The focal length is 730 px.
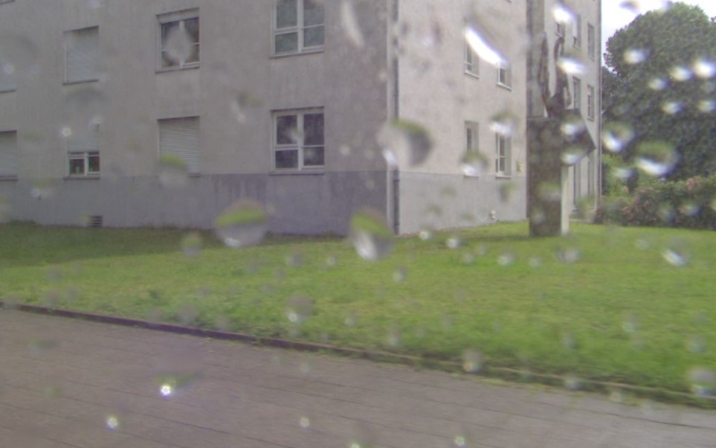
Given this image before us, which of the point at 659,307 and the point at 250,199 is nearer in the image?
the point at 659,307

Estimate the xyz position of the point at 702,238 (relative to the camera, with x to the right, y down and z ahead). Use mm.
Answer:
(8065, 305, 17900)

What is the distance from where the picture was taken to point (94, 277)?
9890 millimetres

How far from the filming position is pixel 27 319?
765 cm

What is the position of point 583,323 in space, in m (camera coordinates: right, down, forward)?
(2.06, 0.88, 6.95)

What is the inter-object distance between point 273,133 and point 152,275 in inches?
319

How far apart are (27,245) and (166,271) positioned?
18.2 ft

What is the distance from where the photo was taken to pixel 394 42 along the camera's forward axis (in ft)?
53.1

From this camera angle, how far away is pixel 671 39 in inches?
2695

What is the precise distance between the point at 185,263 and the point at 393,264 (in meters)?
3.43

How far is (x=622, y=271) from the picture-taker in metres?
11.1

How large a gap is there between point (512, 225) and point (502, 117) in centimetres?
409

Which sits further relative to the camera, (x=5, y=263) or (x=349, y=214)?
(x=349, y=214)

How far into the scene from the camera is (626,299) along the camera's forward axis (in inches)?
328

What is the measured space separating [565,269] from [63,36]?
53.8ft

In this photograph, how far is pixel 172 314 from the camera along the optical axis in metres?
7.31

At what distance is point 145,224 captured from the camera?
19484 mm

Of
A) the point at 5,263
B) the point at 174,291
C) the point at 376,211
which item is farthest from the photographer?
the point at 376,211

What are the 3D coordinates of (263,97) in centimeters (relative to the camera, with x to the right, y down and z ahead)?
(-230, -294, 1750)

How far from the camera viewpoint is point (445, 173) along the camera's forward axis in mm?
18928

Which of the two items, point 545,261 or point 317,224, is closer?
point 545,261

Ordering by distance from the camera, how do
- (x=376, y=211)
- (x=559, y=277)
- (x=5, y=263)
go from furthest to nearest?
(x=376, y=211)
(x=5, y=263)
(x=559, y=277)

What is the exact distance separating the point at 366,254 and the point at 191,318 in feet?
19.3
